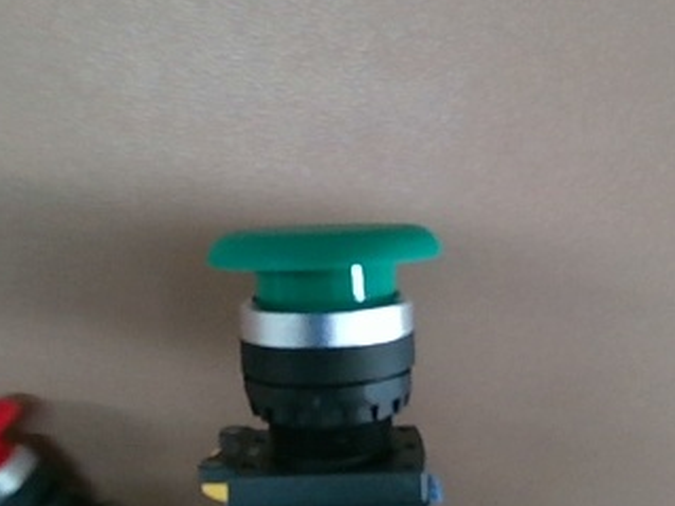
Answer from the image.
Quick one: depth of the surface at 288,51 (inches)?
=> Its depth is about 8 in.
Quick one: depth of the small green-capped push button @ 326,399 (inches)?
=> Its depth is about 5 in.
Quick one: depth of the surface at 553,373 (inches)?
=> Its depth is about 9 in.
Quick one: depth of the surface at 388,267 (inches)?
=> Its depth is about 6 in.
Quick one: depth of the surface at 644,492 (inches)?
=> Its depth is about 9 in.
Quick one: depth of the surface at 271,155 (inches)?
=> Its depth is about 8 in.
